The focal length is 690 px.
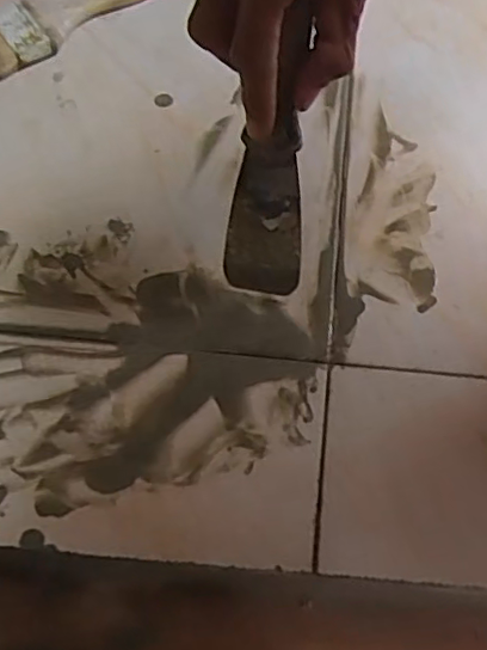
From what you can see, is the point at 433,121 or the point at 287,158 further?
the point at 433,121

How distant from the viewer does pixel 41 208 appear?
475mm

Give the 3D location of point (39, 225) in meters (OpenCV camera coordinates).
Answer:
(-0.133, -0.067, 0.470)

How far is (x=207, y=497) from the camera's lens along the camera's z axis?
0.387m

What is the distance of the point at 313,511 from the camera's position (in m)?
0.383

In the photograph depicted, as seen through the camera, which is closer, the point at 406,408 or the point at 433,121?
the point at 406,408

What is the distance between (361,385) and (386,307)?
5.6cm

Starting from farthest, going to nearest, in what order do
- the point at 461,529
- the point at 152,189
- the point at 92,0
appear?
1. the point at 92,0
2. the point at 152,189
3. the point at 461,529

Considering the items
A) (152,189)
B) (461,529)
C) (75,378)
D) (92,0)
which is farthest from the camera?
(92,0)

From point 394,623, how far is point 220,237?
10.12 inches

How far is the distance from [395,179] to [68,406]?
0.878ft

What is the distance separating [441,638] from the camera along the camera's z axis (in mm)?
392

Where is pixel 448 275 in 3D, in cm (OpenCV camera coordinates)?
(13.7, -3.3, 44.8)

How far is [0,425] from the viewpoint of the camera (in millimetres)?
408

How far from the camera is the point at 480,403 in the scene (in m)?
0.407

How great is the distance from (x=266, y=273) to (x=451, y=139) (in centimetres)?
19.4

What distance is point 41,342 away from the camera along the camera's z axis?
0.432 m

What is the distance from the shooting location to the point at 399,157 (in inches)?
19.38

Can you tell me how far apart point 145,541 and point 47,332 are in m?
0.140

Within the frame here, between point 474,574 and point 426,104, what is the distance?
13.45 inches

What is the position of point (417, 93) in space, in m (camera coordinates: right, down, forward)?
(0.137, -0.183, 0.521)

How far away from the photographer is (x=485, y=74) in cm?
53.6
